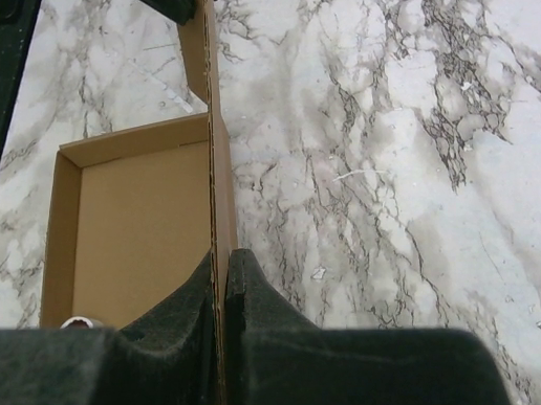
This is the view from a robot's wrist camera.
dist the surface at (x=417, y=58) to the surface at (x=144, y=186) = 9.8 inches.
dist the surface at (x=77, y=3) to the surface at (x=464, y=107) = 15.2 inches.
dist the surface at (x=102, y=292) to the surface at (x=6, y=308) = 3.2 inches.
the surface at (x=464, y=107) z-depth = 12.9 inches.
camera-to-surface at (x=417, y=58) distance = 13.7 inches.
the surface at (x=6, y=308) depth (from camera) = 12.0 inches.
